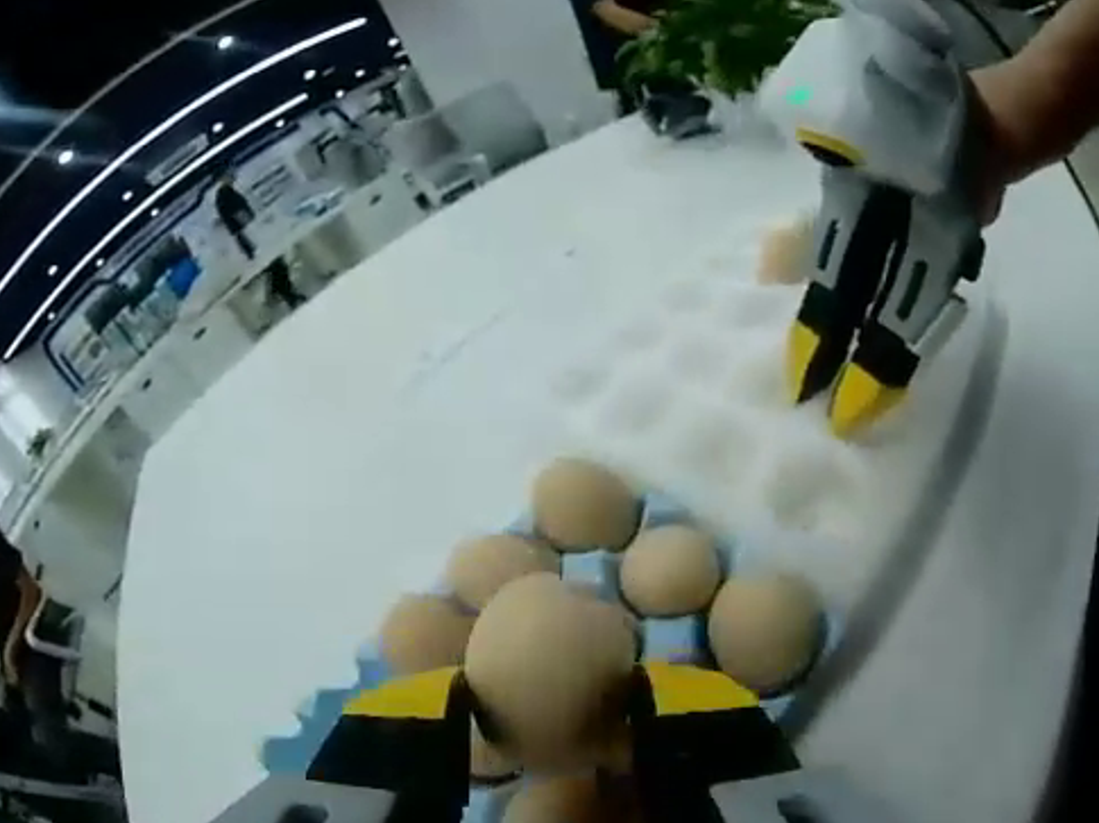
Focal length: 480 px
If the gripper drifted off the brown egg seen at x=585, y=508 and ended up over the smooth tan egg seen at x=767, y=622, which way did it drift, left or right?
right

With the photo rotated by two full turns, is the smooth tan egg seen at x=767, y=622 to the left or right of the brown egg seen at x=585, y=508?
right

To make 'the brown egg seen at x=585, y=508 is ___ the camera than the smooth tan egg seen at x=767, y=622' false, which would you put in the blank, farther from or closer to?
closer to

